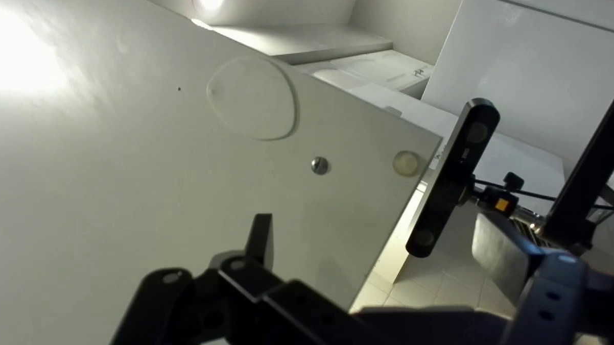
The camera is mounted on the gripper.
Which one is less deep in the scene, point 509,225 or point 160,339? Point 160,339
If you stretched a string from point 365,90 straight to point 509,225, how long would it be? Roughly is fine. 129 cm
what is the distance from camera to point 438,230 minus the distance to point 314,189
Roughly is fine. 20 cm
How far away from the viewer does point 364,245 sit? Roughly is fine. 17 cm
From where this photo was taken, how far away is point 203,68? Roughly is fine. 20 cm
